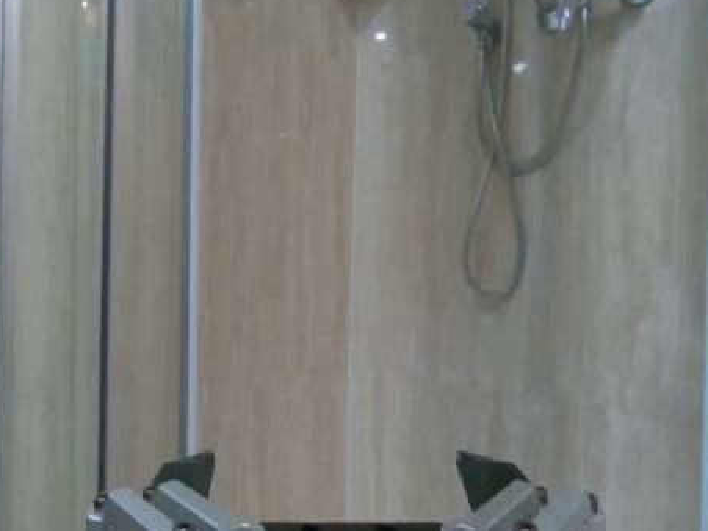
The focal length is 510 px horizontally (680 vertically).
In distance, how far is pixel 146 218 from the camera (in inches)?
35.30

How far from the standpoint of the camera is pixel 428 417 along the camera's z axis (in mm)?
1154

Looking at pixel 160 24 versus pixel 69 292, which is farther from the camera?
pixel 160 24

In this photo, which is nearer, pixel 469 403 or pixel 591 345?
pixel 591 345

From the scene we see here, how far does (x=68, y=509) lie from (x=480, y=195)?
2.939 feet

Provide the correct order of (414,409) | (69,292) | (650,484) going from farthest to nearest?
(414,409)
(650,484)
(69,292)

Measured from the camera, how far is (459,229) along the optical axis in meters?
1.142

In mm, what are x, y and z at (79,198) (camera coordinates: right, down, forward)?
(-447, -82, 794)

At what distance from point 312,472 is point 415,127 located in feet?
2.184

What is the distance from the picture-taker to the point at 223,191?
103.0 cm

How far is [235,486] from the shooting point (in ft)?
3.427

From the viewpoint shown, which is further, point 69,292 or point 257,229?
point 257,229

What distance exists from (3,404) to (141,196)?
0.341m

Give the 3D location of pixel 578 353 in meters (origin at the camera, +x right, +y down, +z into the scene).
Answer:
(0.413, 0.124, 0.976)

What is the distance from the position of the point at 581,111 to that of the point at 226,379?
79.4 centimetres

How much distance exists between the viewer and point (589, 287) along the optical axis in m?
0.975

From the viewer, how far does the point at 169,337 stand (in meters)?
0.929

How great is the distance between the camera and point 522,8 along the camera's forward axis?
1088mm

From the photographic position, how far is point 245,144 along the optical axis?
1.074m

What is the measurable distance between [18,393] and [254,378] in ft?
1.558

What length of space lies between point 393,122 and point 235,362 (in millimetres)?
581

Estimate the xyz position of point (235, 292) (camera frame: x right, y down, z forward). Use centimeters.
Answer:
(-25.1, 4.3, 105.2)

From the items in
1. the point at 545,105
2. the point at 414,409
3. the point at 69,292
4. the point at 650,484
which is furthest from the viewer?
the point at 414,409
